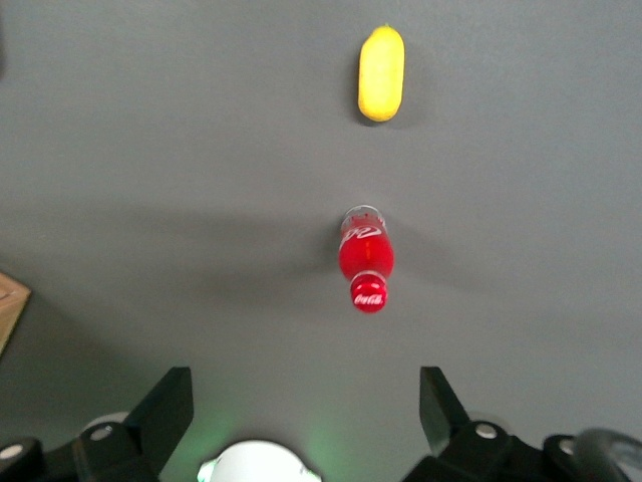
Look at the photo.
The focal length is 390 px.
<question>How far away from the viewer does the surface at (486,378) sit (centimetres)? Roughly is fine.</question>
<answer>53</answer>
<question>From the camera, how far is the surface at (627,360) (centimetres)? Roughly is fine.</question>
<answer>52</answer>
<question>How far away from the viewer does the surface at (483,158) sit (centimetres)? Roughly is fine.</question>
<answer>43</answer>
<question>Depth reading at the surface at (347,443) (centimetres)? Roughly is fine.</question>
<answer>58</answer>
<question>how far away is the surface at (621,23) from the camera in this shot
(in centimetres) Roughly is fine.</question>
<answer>39</answer>
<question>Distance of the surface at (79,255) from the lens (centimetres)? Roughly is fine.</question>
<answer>49</answer>
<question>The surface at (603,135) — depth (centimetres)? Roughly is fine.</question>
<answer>42</answer>
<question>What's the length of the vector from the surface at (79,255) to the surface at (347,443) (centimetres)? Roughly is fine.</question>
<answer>46</answer>
